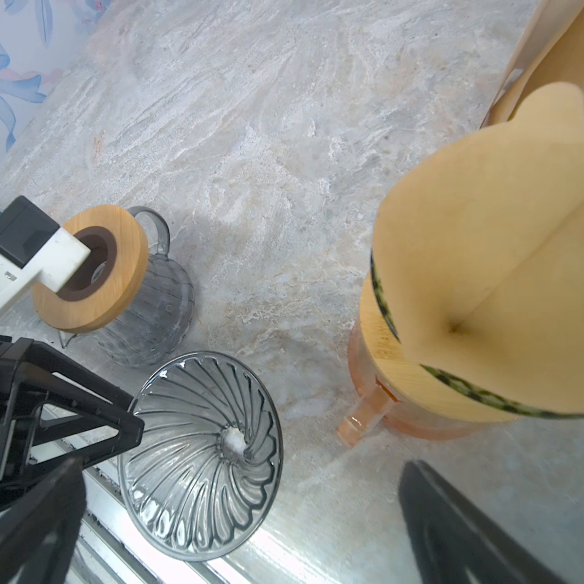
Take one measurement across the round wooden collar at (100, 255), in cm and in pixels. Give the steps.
Actual span ≈ 9.7 cm
Edge pixels: (64, 330), (124, 209)
Span in pixels = √((124 - 64)² + (330 - 209)²) = 135 px
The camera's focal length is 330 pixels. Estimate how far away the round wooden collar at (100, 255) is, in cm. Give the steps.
Distance from the camera = focal length · actual span / span in pixels = 330 · 9.7 / 135 = 23.7 cm
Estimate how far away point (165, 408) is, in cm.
23.7
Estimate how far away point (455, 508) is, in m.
0.074
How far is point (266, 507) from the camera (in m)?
0.179
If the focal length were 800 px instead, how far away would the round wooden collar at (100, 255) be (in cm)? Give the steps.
Distance from the camera = focal length · actual span / span in pixels = 800 · 9.7 / 135 = 57.5 cm
